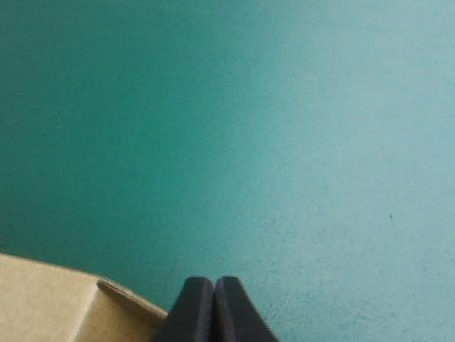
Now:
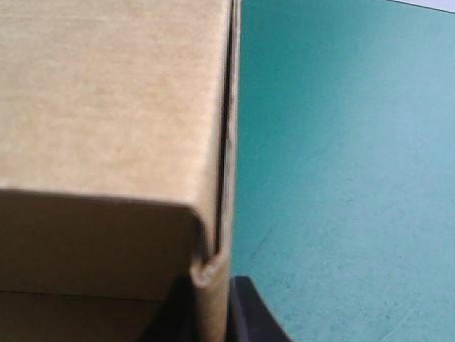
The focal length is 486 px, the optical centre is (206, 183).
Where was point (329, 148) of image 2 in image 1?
[220, 175]
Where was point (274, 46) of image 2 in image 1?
[164, 66]
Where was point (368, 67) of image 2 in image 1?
[249, 69]
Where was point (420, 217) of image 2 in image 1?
[293, 232]
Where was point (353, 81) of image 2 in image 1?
[237, 90]
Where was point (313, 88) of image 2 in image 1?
[202, 109]
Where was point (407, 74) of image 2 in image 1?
[283, 69]
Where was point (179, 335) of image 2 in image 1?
on the gripper
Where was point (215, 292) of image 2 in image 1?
moved
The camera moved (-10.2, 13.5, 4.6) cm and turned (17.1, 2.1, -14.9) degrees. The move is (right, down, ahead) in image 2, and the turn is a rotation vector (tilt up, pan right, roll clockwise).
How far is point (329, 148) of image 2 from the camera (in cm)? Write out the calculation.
Match in image 1: (220, 175)
Lens distortion: small
With the camera's turn undone = (220, 175) rotated by (-17.1, -2.1, 14.9) degrees = (185, 324)
Shift in y = 324 − 148 = 176 px
Pixels from centre = 324 − 183 = 141 px
Depth = (focal length × move down − pixels from centre × move ahead) / shift = (486 × 13.5 − 141 × 4.6) / 176 = (6561 − 648.6) / 176 = 5912.4 / 176 = 33.6 cm
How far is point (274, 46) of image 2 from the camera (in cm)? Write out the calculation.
Match in image 1: (164, 66)
Lens distortion: small
With the camera's turn undone = (164, 66) rotated by (-17.1, -2.1, 14.9) degrees = (160, 203)
Shift in y = 203 − 46 = 157 px
Pixels from centre = 203 − 183 = 20 px
Depth = (focal length × move down − pixels from centre × move ahead) / shift = (486 × 13.5 − 20 × 4.6) / 157 = (6561 − 92) / 157 = 6469 / 157 = 41.2 cm
